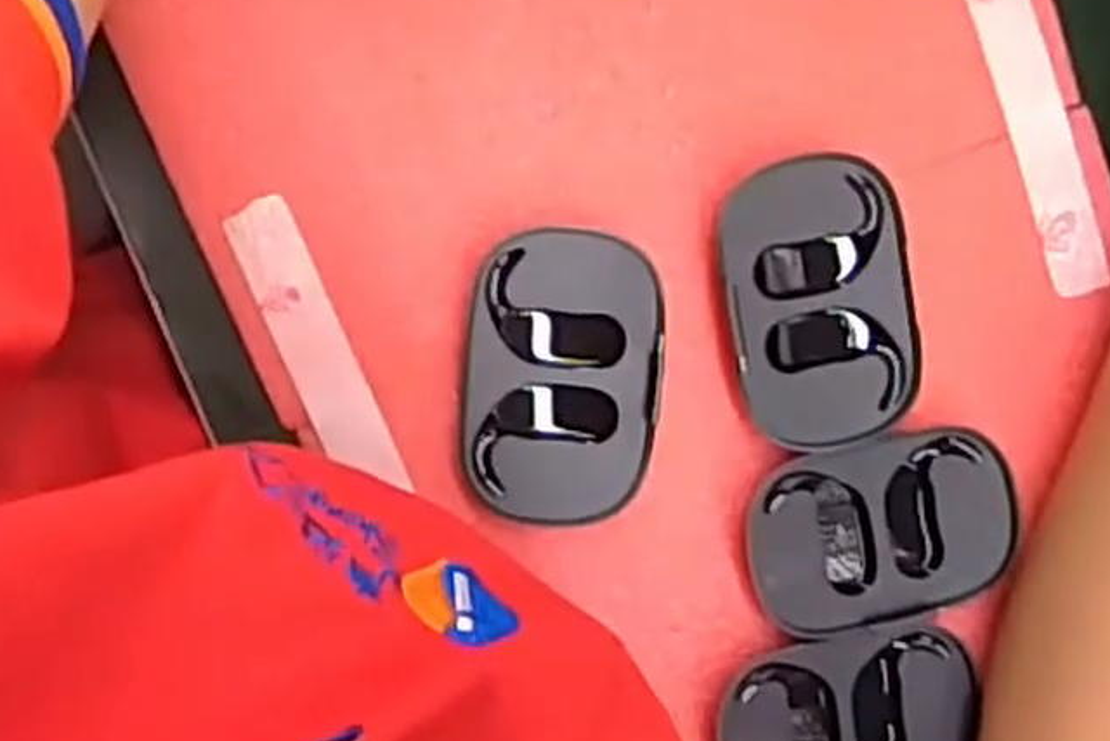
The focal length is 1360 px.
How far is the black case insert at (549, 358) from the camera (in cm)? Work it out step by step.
Edges: (574, 229), (549, 525)
Physical size ≈ 9.2 cm
Apparent size = √((574 − 549)² + (525 − 229)²) = 297 px
Depth = focal length × physical size / apparent size = 1360 × 9.2 / 297 = 42.1 cm
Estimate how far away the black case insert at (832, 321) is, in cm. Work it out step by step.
Edges: (796, 156), (843, 445)
Physical size ≈ 9.2 cm
Apparent size = √((843 − 796)² + (445 − 156)²) = 293 px
Depth = focal length × physical size / apparent size = 1360 × 9.2 / 293 = 42.7 cm
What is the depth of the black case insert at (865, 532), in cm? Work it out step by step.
Edges: (746, 564), (1014, 497)
Physical size ≈ 8.9 cm
Apparent size = √((1014 − 746)² + (564 − 497)²) = 276 px
Depth = focal length × physical size / apparent size = 1360 × 8.9 / 276 = 43.9 cm
